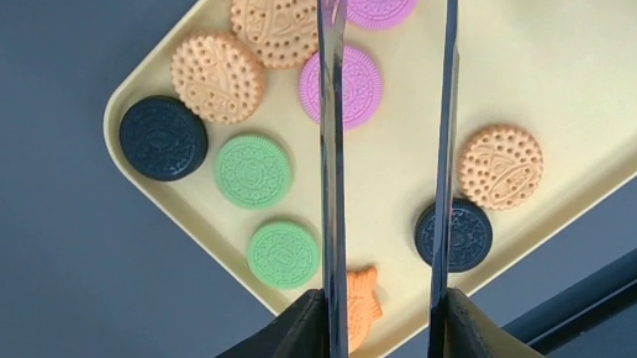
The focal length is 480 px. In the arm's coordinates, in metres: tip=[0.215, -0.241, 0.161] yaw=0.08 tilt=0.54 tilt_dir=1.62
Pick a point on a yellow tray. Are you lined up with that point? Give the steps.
Yellow tray: pixel (621, 78)
Where the gripper would land: (381, 191)
Error right in the image: about 0.133 m
Error up in the image: about 0.063 m
Image right, in the arm's axes = (cos(yaw), sin(yaw)) = (cos(0.08), sin(0.08)) = (0.997, 0.080)
Image up, in the arm's axes = (-sin(yaw), cos(yaw)) = (-0.080, 0.997)
Move = error right * image right + error up * image up = 0.133 * (0.997, 0.080) + 0.063 * (-0.080, 0.997) = (0.128, 0.073) m
Goal = tip + move = (0.215, -0.241) + (0.128, 0.073) = (0.343, -0.168) m
Length of the move = sqrt(0.128^2 + 0.073^2) = 0.147 m
Lined up (within 0.02 m)? 0.147 >= 0.02, so no
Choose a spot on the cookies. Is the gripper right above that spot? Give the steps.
Cookies: pixel (253, 170)
Where the gripper would land: (381, 191)
Error right in the image: about -0.073 m
Error up in the image: about 0.014 m
Image right, in the arm's axes = (cos(yaw), sin(yaw)) = (cos(0.08), sin(0.08)) = (0.997, 0.080)
Image up, in the arm's axes = (-sin(yaw), cos(yaw)) = (-0.080, 0.997)
Move = error right * image right + error up * image up = -0.073 * (0.997, 0.080) + 0.014 * (-0.080, 0.997) = (-0.074, 0.008) m
Goal = tip + move = (0.215, -0.241) + (-0.074, 0.008) = (0.141, -0.233) m
Length of the move = sqrt((-0.074)^2 + 0.008^2) = 0.074 m
Lined up (within 0.02 m)? 0.074 >= 0.02, so no
